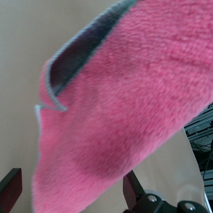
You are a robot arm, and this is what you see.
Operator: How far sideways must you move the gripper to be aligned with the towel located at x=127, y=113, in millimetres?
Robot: Right: 41 mm
